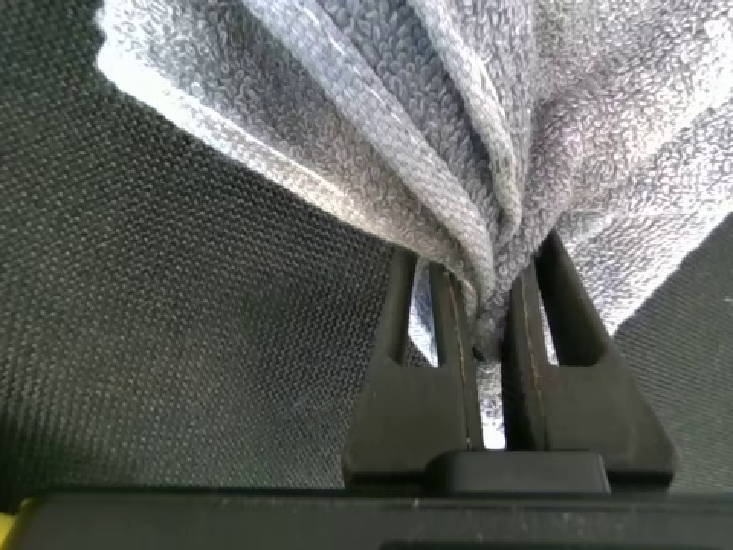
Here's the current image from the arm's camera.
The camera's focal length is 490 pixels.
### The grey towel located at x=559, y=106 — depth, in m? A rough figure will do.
Looks like 0.12 m.

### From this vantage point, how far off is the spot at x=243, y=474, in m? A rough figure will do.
The depth is 0.11 m.

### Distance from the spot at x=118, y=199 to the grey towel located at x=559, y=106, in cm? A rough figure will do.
About 10 cm, straight-line.

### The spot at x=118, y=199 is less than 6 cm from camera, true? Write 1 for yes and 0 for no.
0

